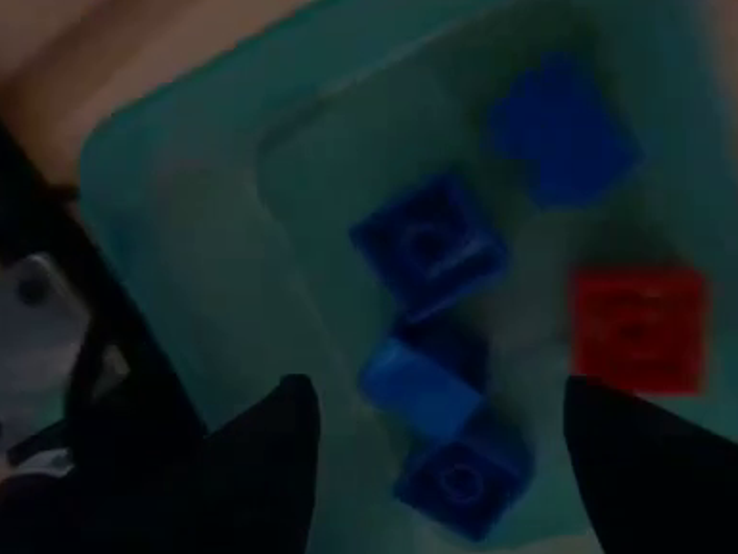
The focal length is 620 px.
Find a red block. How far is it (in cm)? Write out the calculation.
Location: (637, 307)
Endpoints: (574, 331), (704, 331)
Span in the image = 704 − 574 = 130 px
Actual span ≈ 3.3 cm
Distance = focal length × actual span ÷ span in the image = 620 × 3.3 ÷ 130 = 15.7 cm
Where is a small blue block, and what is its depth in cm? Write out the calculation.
Location: (422, 378)
Endpoints: (384, 343), (480, 406)
Span in the image = √((480 − 384)² + (406 − 343)²) = 115 px
Actual span ≈ 3.2 cm
Distance = focal length × actual span ÷ span in the image = 620 × 3.2 ÷ 115 = 17.3 cm
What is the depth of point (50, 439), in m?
0.211
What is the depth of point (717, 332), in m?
0.186
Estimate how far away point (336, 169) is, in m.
0.191
